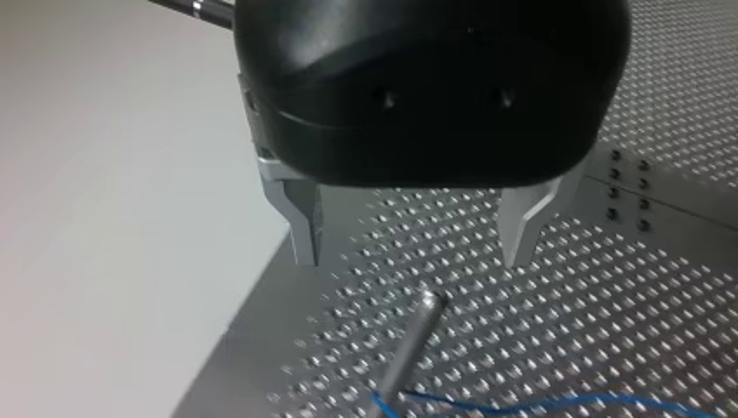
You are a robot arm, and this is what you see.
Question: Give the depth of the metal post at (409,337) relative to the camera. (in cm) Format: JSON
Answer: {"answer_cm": 22.0}

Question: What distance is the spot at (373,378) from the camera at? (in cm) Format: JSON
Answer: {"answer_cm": 34.6}

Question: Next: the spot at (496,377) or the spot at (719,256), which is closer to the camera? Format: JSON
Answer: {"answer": "spot at (496,377)"}

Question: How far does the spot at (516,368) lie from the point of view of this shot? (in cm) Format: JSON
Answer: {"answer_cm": 37.1}

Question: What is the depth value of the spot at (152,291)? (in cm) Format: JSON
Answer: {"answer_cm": 36.2}

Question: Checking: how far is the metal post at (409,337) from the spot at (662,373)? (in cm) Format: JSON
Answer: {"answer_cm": 26.7}

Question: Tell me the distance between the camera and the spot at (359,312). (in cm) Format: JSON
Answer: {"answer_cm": 37.6}

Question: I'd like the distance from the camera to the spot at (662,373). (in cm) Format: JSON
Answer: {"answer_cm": 38.9}

